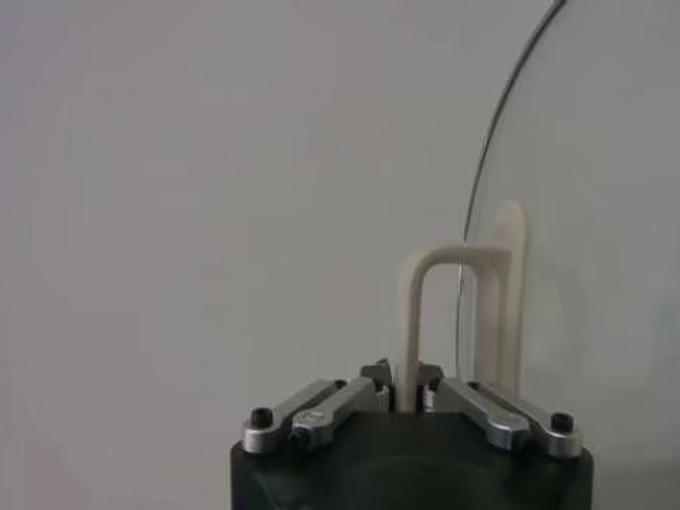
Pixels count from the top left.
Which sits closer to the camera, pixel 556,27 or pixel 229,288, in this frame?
Pixel 556,27.
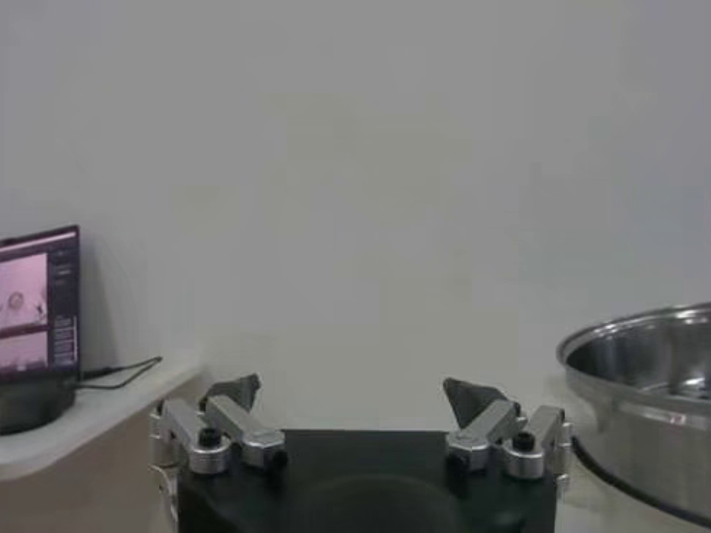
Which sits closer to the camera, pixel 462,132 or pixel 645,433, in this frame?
Pixel 645,433.
